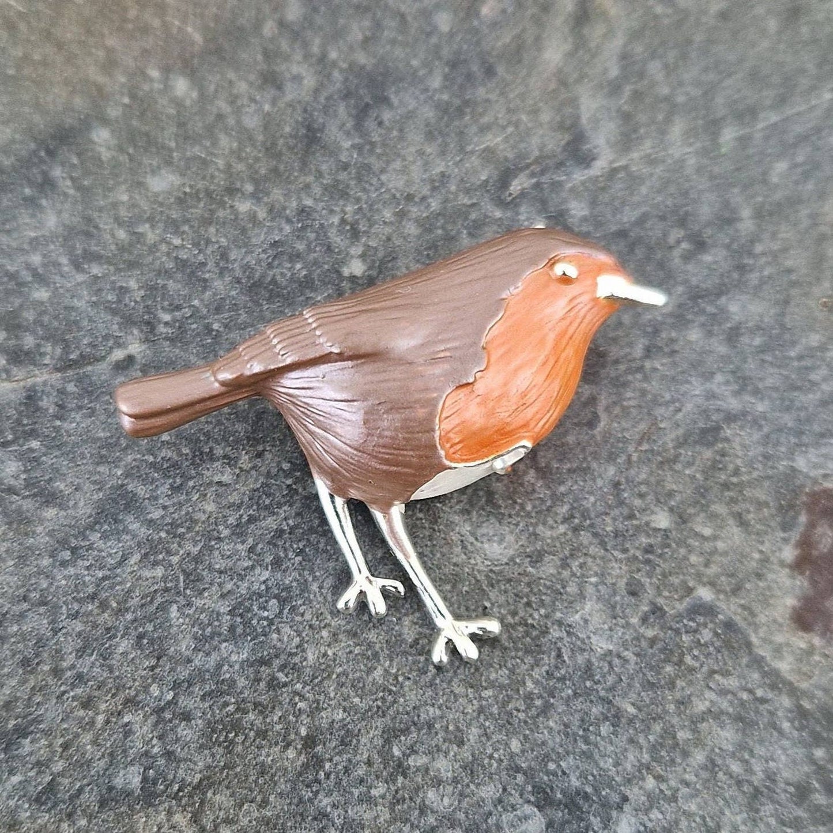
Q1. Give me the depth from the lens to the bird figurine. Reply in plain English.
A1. The camera is separated from the bird figurine by 76mm.

